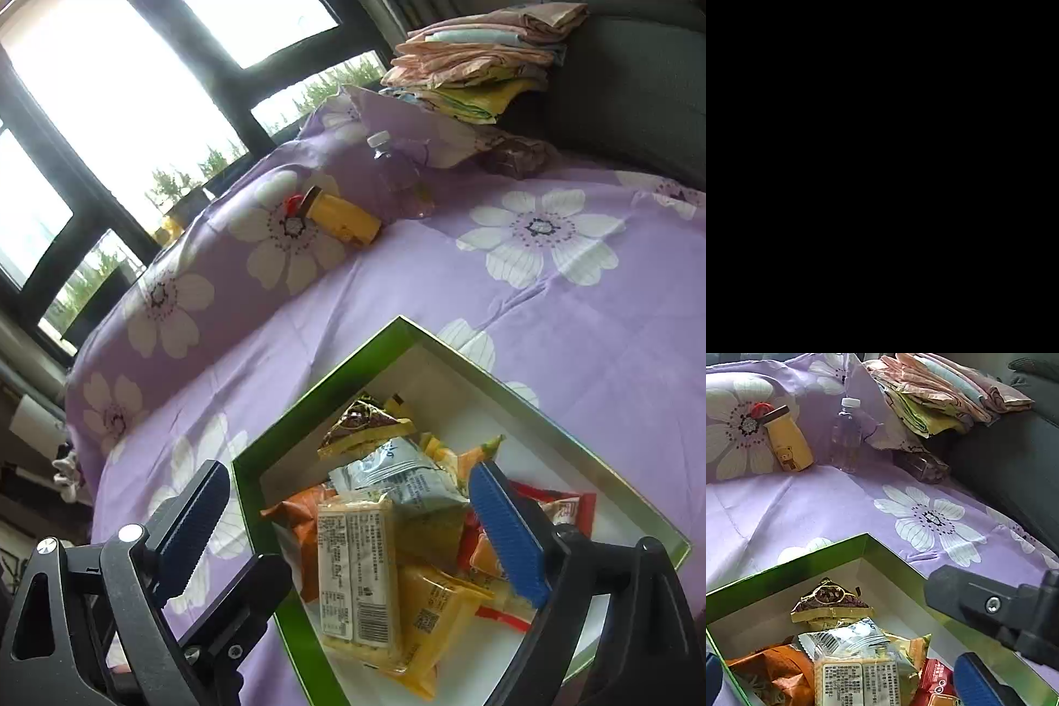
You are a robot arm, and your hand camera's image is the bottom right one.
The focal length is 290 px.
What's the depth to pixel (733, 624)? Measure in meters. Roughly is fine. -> The camera is 0.23 meters from pixel (733, 624).
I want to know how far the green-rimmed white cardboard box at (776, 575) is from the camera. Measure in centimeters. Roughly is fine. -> Maybe 25 centimeters.
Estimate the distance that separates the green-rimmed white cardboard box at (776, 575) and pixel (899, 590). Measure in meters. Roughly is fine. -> I'd say 0.13 meters.
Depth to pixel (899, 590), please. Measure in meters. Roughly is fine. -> That's 0.31 meters.
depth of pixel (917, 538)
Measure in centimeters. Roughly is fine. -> I'd estimate 48 centimeters.
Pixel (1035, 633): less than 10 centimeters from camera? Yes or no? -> yes
